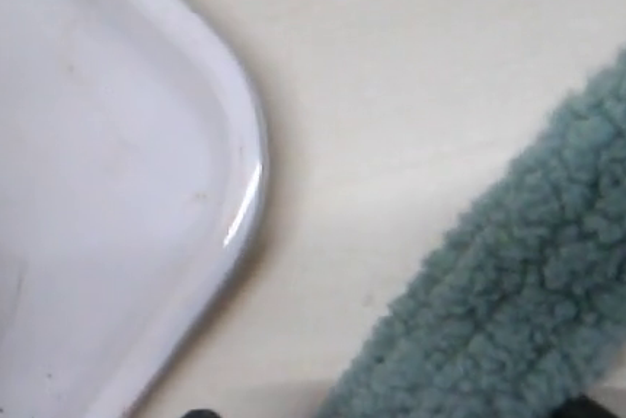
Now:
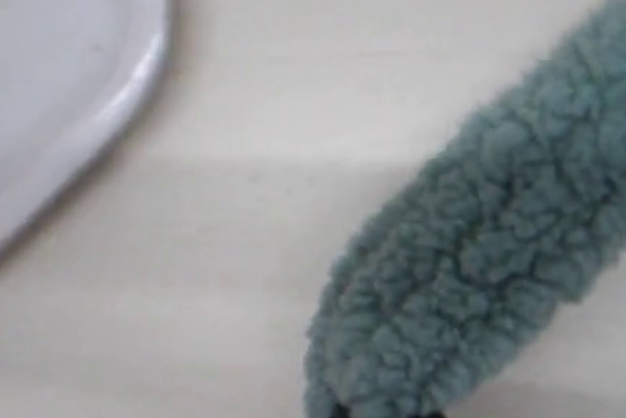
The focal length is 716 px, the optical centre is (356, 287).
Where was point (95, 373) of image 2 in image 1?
out of view
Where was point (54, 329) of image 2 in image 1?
out of view
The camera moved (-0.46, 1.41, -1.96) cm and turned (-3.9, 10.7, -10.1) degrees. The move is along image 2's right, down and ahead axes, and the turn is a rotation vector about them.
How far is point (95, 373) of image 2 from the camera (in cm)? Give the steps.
In image 1: out of view, so can't triangulate
Depth ≈ 16.9 cm
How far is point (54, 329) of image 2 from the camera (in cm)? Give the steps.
In image 1: out of view, so can't triangulate
Depth ≈ 16.9 cm
